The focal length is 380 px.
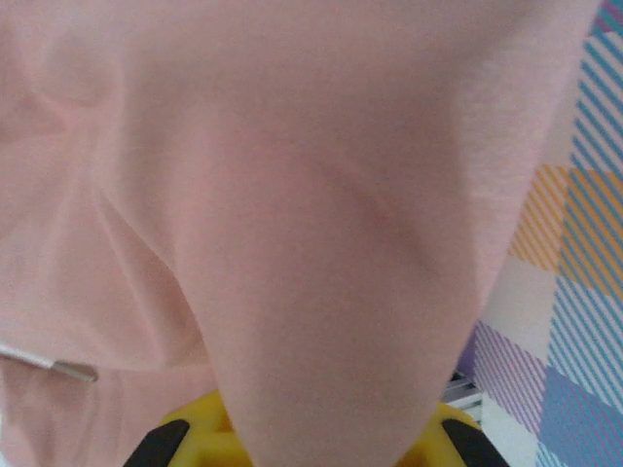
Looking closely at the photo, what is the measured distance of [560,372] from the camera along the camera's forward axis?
324mm

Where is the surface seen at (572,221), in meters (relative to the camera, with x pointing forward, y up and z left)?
(0.287, 0.010, -0.202)

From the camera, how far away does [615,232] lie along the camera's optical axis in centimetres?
25.9

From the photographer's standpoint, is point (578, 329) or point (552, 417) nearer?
point (578, 329)

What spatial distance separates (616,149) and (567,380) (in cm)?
19.4

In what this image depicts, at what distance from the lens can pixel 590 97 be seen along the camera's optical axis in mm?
258

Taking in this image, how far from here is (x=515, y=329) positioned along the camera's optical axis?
0.364 metres

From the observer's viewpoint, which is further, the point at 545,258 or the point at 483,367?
the point at 483,367

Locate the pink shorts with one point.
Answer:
[292,195]

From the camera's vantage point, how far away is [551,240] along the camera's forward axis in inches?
12.14

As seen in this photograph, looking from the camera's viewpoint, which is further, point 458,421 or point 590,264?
point 590,264

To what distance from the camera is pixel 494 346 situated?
0.396 metres

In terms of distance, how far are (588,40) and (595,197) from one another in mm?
105

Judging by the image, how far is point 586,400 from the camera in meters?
0.306

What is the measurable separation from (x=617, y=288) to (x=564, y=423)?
0.471 ft

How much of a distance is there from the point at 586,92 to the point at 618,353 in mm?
186

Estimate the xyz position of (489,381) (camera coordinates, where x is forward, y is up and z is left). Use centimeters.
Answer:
(41.6, -16.1, -20.0)

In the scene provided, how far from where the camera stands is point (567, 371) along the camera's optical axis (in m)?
0.318
